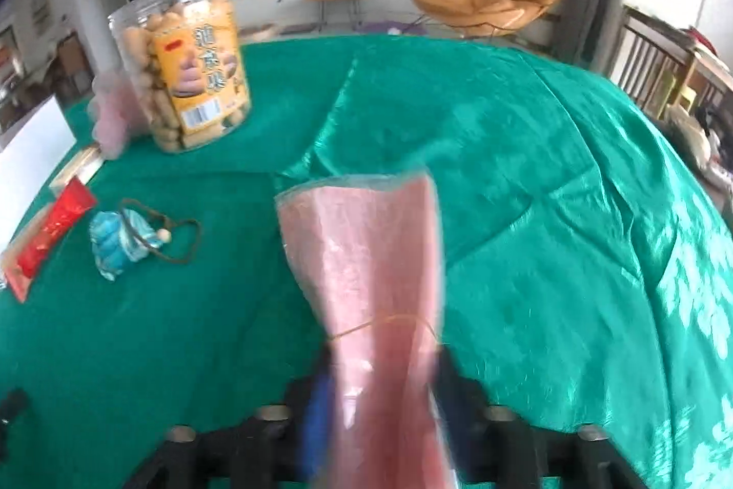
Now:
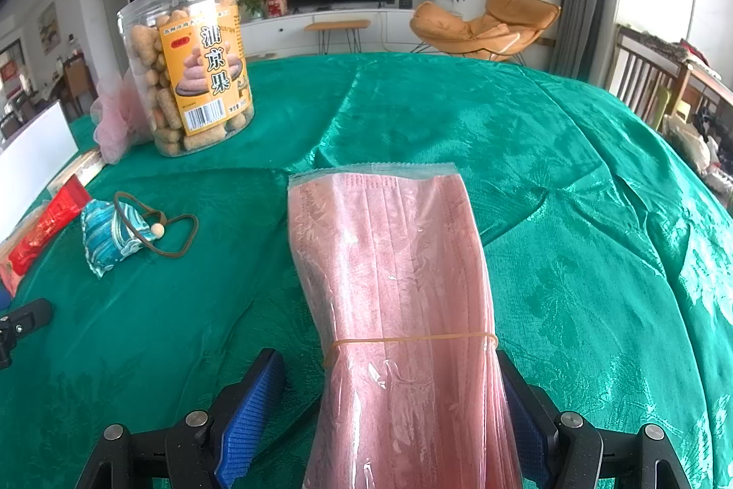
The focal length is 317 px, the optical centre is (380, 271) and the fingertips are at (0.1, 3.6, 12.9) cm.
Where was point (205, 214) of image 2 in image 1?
[207, 219]
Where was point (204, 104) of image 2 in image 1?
[200, 104]
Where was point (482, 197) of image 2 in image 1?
[468, 203]
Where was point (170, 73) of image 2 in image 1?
[165, 75]
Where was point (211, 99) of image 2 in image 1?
[208, 98]
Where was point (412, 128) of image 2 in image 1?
[406, 125]
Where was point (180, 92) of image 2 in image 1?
[177, 94]
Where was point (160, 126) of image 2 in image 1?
[158, 125]
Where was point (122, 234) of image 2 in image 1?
[130, 242]
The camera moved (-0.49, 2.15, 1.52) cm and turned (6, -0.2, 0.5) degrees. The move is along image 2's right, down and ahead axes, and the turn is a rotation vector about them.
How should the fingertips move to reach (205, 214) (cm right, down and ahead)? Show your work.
Match in image 1: (207, 219)
Lens distortion: noticeable, but triangulation still works here
With the camera's turn undone = (207, 219) rotated by (-6, 0.2, -0.5) degrees = (210, 254)
Shift in y = 254 − 214 = 40 px
Pixels from centre = 254 − 271 = -17 px
Depth = (focal length × move down − pixels from centre × move ahead) / shift = (317 × 2.15 − (-17) × 1.52) / 40 = (681.55 − (-25.84)) / 40 = 707.39 / 40 = 17.7 cm
Right of the camera ≈ -11.1 cm
Down from the camera ≈ -3.6 cm
From the fingertips = (right, down, depth) − fingertips = (-11.1, -3.6, 17.7) − (0.1, 3.6, 12.9) = (-11.2, -7.2, 4.8) cm
Would closing now pinch that exact spot? no
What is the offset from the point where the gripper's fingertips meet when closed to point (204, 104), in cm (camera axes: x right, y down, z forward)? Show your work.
Match in image 1: (200, 104)
Lens distortion: noticeable, but triangulation still works here
With the camera's turn undone = (200, 104) rotated by (-6, 0.2, -0.5) degrees = (209, 146)
Shift in y = 146 − 104 = 42 px
Pixels from centre = 146 − 271 = -125 px
Depth = (focal length × move down − pixels from centre × move ahead) / shift = (317 × 2.15 − (-125) × 1.52) / 42 = (681.55 − (-190)) / 42 = 871.55 / 42 = 20.8 cm
Right of the camera ≈ -14.7 cm
Down from the camera ≈ -13.9 cm
From the fingertips = (right, down, depth) − fingertips = (-14.7, -13.9, 20.8) − (0.1, 3.6, 12.9) = (-14.8, -17.5, 7.9) cm
Would closing now pinch that exact spot? no
